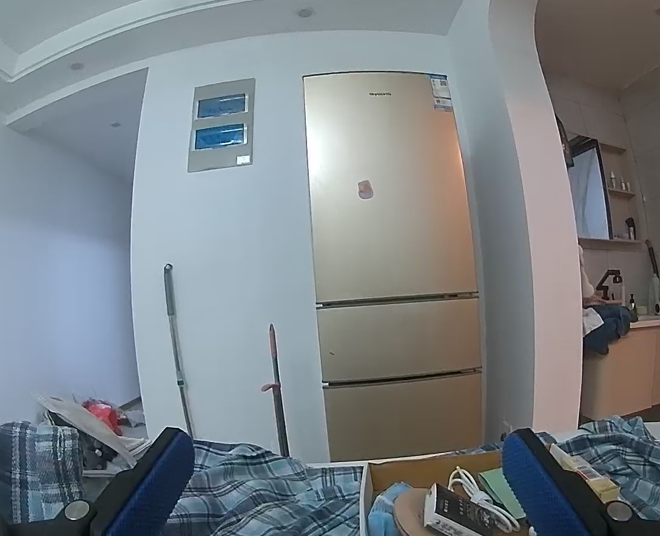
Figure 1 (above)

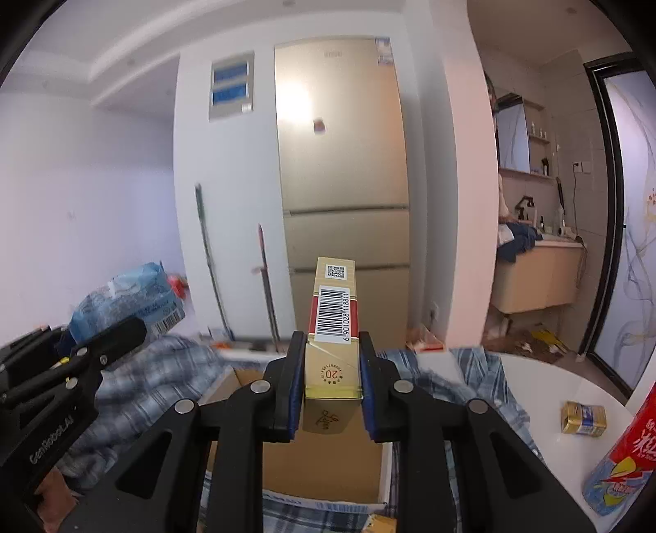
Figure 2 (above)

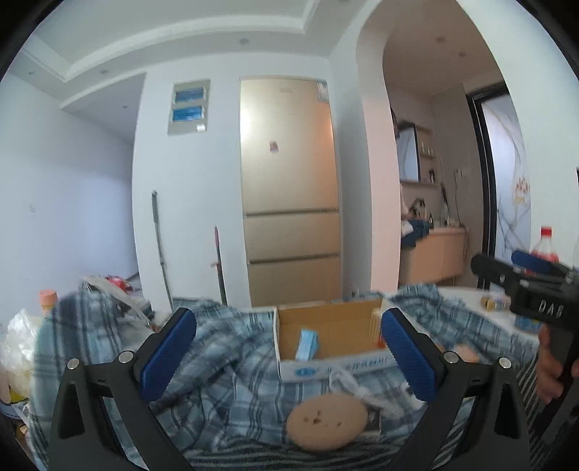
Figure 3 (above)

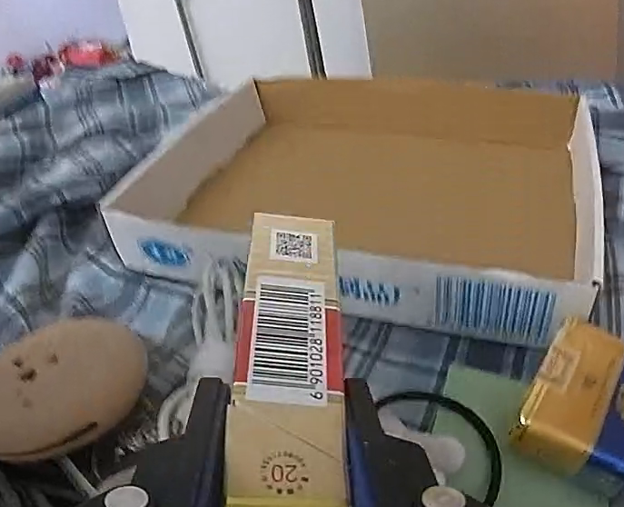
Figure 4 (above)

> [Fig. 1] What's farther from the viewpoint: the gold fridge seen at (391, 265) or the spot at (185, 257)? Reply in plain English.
Depth comparison of the gold fridge seen at (391, 265) and the spot at (185, 257): the farther is the spot at (185, 257).
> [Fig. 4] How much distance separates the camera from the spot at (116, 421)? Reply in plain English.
In camera coordinates, the spot at (116, 421) has a depth of 0.18 meters.
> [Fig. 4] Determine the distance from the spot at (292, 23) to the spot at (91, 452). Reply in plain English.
Taking depth into account, the spot at (292, 23) and the spot at (91, 452) are 1.63 meters apart.
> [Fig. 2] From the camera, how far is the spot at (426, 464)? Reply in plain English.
The spot at (426, 464) has a depth from the camera of 0.04 meters.
